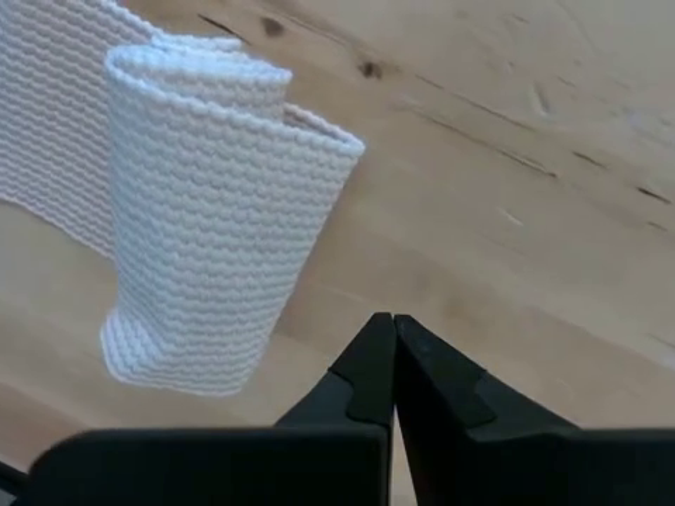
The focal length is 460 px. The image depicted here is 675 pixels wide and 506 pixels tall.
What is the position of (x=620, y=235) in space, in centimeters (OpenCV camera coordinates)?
(7.2, -0.4, 11.3)

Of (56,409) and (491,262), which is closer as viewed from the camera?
(491,262)

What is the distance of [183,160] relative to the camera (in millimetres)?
102

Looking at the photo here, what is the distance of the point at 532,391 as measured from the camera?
136 millimetres

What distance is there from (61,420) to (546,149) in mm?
215

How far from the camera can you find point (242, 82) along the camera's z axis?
10.4 centimetres

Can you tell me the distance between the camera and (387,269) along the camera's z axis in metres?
0.133

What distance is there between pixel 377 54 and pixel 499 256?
0.203 ft

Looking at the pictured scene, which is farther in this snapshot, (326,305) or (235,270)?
(326,305)

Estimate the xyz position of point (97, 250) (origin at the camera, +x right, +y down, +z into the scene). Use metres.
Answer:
(-0.081, -0.001, 0.155)

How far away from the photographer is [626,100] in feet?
0.335

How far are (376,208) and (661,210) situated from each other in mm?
71

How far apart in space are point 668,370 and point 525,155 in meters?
0.074

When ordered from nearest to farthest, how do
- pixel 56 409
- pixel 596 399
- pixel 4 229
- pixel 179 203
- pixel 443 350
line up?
pixel 443 350 < pixel 179 203 < pixel 596 399 < pixel 4 229 < pixel 56 409

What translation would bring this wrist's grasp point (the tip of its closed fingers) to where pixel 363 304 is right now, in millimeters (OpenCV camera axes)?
(-5, -3, 30)

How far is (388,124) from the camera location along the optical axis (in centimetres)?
11.7

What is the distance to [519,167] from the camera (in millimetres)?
113

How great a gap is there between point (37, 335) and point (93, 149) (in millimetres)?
88

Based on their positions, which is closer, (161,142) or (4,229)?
(161,142)

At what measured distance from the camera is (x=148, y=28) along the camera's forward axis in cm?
12.1

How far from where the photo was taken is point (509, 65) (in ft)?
0.346

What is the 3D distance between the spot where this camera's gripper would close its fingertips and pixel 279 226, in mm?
39

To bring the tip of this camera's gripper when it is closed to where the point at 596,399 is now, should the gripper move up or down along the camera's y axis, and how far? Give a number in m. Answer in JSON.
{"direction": "down", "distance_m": 0.025}

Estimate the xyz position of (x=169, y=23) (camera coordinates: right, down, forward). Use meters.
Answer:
(-0.045, -0.061, 0.121)

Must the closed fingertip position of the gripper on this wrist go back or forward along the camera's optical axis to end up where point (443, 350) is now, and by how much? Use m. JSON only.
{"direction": "back", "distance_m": 0.025}

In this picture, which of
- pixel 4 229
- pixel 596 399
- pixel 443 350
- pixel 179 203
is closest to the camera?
pixel 443 350

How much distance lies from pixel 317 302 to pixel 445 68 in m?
0.077
